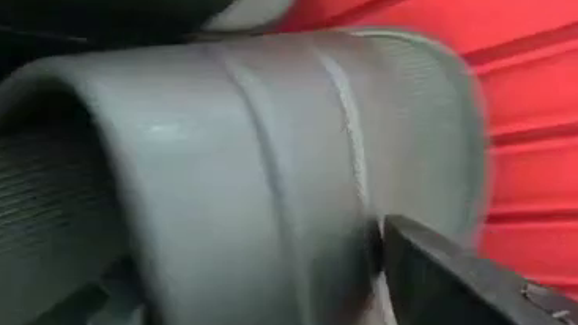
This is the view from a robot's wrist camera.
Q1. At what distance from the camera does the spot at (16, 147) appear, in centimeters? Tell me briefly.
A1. The z-distance from the camera to the spot at (16, 147) is 9.8 centimeters.

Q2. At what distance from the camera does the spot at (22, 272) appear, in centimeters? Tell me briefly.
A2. The z-distance from the camera to the spot at (22, 272) is 10.2 centimeters.

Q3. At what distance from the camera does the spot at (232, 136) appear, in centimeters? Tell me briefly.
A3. The z-distance from the camera to the spot at (232, 136) is 8.6 centimeters.

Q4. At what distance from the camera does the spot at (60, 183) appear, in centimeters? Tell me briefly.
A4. The z-distance from the camera to the spot at (60, 183) is 10.4 centimeters.

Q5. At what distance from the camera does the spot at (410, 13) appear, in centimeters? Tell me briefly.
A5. The z-distance from the camera to the spot at (410, 13) is 18.1 centimeters.

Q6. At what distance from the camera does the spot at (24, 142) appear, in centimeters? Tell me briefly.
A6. The z-distance from the camera to the spot at (24, 142) is 9.9 centimeters.

